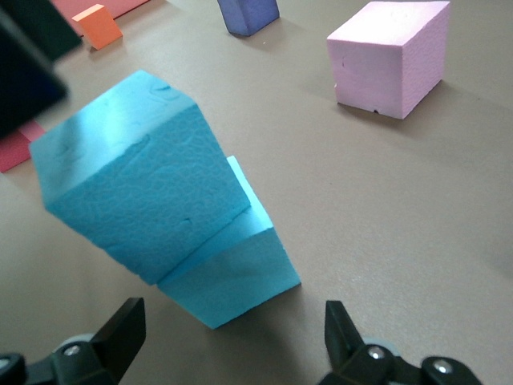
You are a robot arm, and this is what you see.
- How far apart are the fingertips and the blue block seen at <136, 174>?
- 0.092 m
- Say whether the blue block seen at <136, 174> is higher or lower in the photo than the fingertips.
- higher
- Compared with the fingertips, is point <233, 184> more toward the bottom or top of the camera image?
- top
